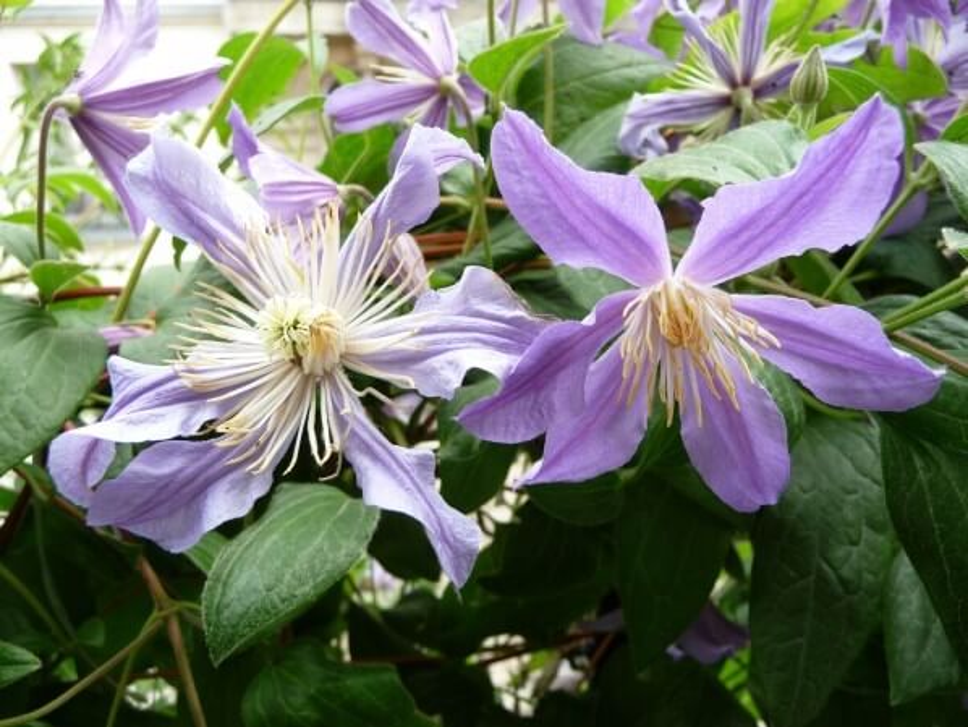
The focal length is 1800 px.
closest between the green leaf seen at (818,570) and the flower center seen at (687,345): The flower center
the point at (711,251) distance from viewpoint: 32.9 centimetres
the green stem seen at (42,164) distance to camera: 39.2 centimetres
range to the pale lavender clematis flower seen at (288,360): 36.2 centimetres
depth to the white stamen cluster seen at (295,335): 35.8 centimetres
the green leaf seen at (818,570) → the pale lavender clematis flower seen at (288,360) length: 12.4 centimetres
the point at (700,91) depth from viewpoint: 43.5 centimetres
